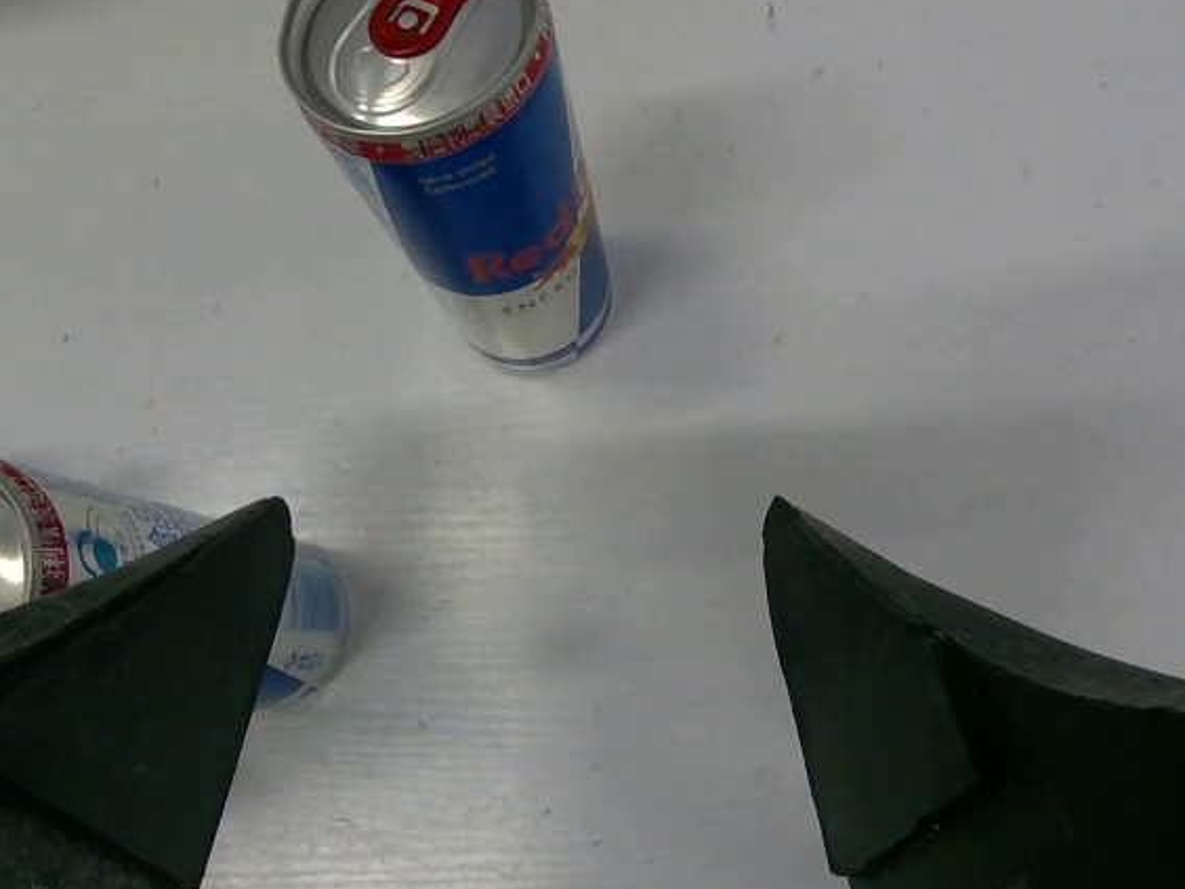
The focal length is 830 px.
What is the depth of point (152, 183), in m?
0.322
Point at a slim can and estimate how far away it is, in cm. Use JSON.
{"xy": [417, 38], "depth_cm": 15.2}
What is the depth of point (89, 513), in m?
0.154
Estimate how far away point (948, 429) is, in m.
0.248
